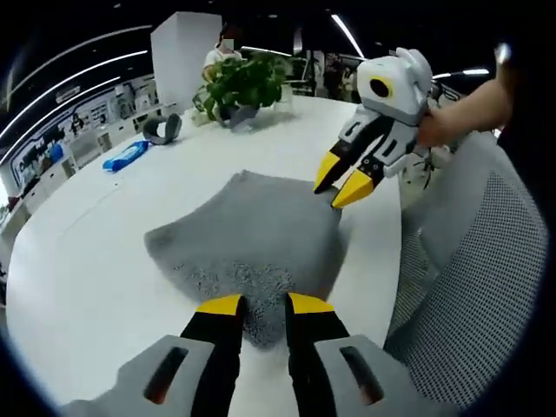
point (292, 271) distance to camera:
13.1 centimeters
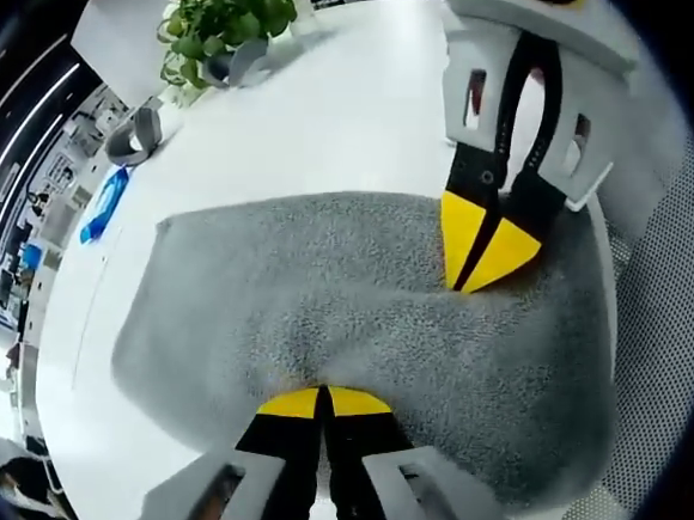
point (474, 164) distance to camera:
8.4 centimeters
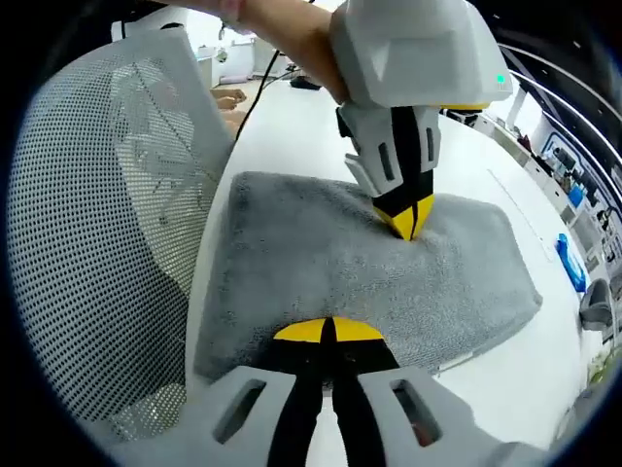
point (192, 74) distance to camera:
15.8 centimeters
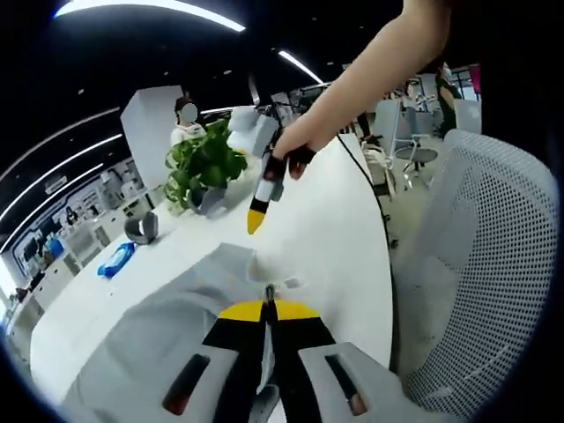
the potted plant at (204, 167) distance to camera:
59.6 centimeters
